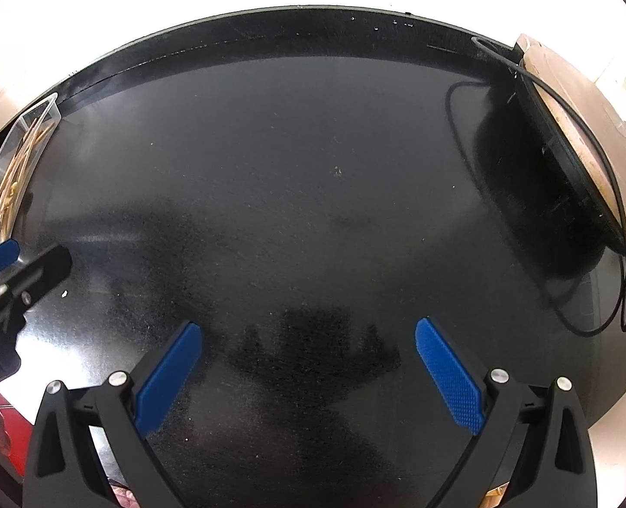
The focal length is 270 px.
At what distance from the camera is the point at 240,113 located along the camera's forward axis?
0.19m

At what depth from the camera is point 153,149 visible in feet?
0.61

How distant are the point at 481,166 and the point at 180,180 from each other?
9.49 inches

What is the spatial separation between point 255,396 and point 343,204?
0.13m

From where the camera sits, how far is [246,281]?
16.0cm

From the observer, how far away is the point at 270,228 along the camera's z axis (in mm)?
168

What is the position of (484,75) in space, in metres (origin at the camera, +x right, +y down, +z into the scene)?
(0.211, -0.216, 0.219)

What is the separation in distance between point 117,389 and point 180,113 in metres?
0.23

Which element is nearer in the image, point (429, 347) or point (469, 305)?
point (429, 347)

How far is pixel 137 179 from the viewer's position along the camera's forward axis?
178 millimetres

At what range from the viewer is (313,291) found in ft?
0.52

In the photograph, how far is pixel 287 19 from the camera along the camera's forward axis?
210 millimetres

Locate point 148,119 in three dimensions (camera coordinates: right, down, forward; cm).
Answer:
(-15.8, -12.9, 19.7)

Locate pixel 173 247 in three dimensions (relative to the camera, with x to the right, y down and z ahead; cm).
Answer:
(-9.6, -0.4, 16.6)

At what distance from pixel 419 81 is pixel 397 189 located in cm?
13.6

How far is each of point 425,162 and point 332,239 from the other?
0.10 meters

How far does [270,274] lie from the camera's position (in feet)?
0.53

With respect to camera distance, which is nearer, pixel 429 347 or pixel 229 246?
pixel 429 347

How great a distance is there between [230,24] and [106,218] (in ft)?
0.82

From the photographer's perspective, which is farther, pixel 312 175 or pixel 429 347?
pixel 312 175

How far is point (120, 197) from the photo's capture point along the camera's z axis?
17.5 cm
